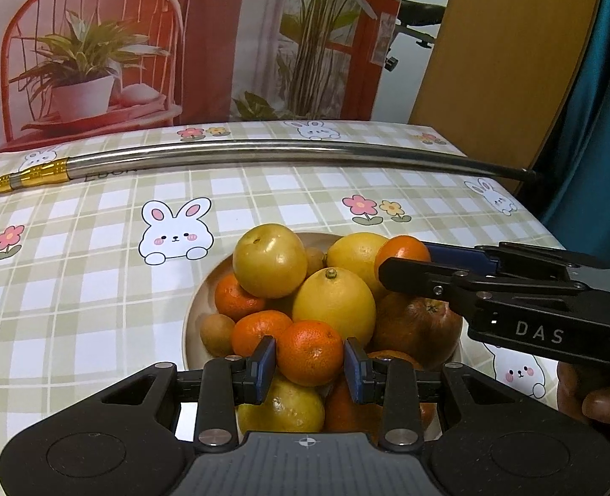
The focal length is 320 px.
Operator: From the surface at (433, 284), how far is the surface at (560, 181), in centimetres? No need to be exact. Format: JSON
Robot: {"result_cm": 68}
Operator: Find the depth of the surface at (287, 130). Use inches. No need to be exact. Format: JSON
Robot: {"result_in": 19}
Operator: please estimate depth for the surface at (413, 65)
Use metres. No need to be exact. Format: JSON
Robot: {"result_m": 0.95}
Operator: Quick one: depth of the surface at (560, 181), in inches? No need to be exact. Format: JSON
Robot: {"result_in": 21}
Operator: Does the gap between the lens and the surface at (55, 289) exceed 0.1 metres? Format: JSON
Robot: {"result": true}
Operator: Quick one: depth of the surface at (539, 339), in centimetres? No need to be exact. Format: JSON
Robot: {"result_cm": 10}
